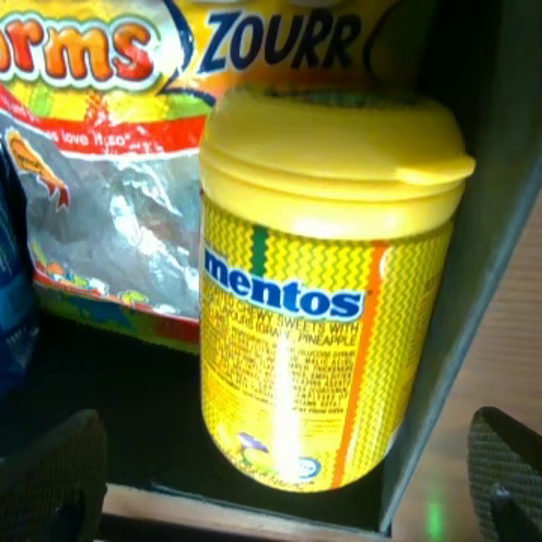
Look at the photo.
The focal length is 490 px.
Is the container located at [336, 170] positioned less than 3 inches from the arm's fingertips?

yes

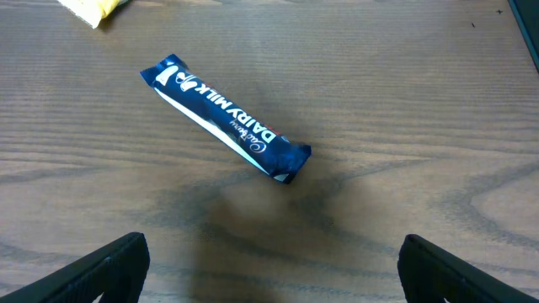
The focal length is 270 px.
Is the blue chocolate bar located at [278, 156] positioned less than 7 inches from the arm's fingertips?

yes

